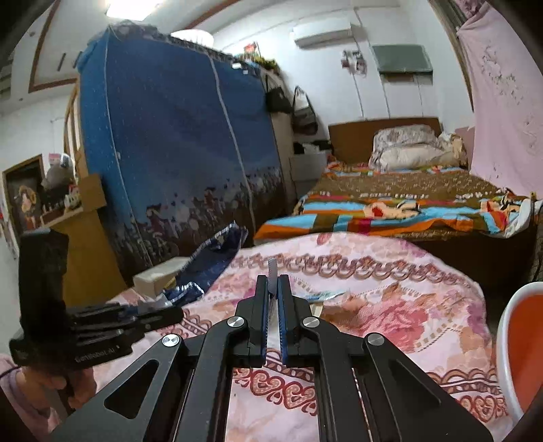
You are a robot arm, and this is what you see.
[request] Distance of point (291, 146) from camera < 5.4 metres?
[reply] Yes
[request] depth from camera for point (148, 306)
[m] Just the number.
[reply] 0.170
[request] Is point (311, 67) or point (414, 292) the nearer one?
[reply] point (414, 292)
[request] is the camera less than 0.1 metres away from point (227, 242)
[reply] No
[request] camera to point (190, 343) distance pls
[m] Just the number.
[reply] 0.069
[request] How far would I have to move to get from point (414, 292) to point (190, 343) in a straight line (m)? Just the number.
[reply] 0.233
